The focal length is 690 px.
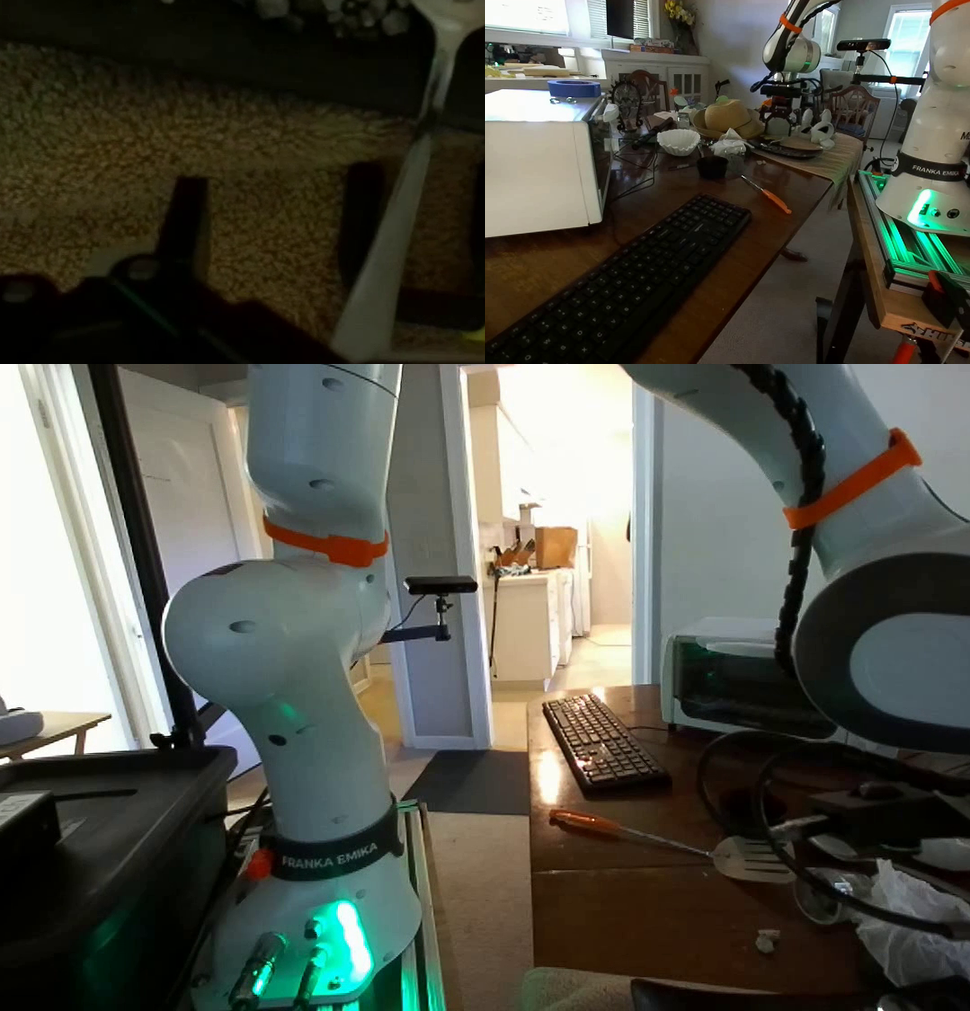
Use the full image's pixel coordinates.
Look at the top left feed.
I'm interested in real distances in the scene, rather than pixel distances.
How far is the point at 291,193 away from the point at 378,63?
0.05m

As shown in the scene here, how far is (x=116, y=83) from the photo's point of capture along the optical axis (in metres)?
0.20

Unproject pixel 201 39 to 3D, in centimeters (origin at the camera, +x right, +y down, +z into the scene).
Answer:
(-1.1, -3.9, 18.7)

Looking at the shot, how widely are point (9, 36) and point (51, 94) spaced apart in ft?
0.07

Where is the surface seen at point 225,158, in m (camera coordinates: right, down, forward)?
(-0.005, -0.007, 0.203)

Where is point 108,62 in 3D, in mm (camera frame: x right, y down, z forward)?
(-39, -35, 200)

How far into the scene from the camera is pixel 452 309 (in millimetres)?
214

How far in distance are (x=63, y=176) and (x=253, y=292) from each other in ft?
0.23

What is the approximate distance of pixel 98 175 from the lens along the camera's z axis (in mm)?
205

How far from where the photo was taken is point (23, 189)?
0.21 meters

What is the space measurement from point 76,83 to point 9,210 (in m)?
0.04

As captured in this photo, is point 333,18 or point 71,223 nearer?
point 333,18

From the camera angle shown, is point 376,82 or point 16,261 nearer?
point 376,82

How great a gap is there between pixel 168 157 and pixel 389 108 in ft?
0.21

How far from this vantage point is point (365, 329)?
0.22 m

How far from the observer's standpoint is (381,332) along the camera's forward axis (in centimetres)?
22.0

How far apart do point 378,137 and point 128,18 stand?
0.256 ft

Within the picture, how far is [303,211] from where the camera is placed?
21.2 cm

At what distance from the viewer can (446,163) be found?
8.10 inches

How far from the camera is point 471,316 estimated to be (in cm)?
21.3

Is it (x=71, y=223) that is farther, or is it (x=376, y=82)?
(x=71, y=223)
